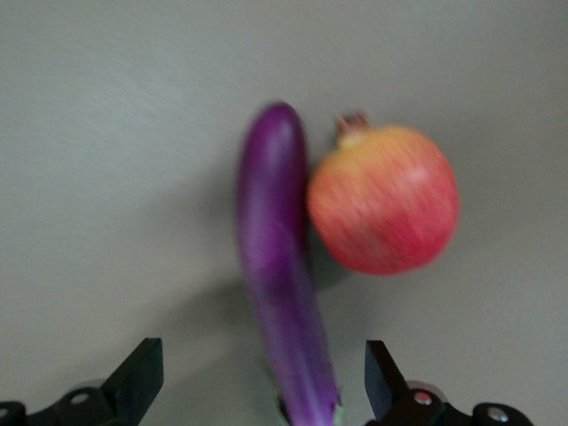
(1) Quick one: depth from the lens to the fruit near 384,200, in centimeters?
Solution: ~15.5 centimeters
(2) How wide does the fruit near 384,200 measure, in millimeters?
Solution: ~73 millimeters
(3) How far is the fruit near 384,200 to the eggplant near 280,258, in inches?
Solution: ~2.4 inches
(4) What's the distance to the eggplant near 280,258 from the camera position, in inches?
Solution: ~7.1 inches
